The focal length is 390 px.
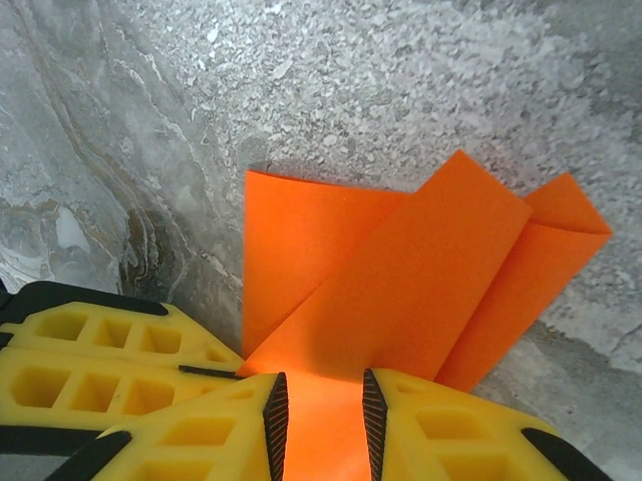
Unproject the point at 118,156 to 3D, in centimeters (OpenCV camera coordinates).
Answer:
(-6.7, -2.8, 12.8)

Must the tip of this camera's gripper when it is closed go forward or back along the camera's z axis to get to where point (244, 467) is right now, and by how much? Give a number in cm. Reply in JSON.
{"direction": "back", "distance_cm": 3.9}

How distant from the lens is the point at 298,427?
0.11 metres

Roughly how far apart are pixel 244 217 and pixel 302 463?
0.07 metres

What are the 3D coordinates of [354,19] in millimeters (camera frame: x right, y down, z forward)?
(7, -46, 81)

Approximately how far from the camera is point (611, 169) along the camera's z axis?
67mm

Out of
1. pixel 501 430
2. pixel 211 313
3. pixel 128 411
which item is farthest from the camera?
pixel 211 313

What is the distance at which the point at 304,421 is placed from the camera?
10.7 centimetres

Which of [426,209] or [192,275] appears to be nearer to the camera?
[426,209]

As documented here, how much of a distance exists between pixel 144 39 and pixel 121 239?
0.220ft

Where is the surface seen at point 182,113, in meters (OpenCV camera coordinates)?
(-0.040, -0.036, 0.110)

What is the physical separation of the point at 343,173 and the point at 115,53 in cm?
8.3

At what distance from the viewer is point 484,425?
0.07 metres

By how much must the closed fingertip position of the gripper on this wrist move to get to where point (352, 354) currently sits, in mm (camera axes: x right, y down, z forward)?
(6, -8, 1)

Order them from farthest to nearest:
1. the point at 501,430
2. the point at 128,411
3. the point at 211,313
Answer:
the point at 211,313 → the point at 128,411 → the point at 501,430

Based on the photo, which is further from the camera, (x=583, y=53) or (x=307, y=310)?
(x=307, y=310)

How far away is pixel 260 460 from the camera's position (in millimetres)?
64

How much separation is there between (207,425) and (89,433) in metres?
0.03

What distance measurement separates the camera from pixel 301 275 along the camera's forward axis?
10.1 cm

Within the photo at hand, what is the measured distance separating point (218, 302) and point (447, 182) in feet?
0.26

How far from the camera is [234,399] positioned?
0.07m

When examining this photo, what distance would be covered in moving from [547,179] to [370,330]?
4.8 cm

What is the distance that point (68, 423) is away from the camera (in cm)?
8.2

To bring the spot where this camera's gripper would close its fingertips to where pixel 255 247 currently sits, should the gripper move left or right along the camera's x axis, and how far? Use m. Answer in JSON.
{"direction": "left", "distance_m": 0.019}

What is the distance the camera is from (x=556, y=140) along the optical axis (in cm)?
6.9

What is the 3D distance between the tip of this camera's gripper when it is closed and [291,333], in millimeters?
16
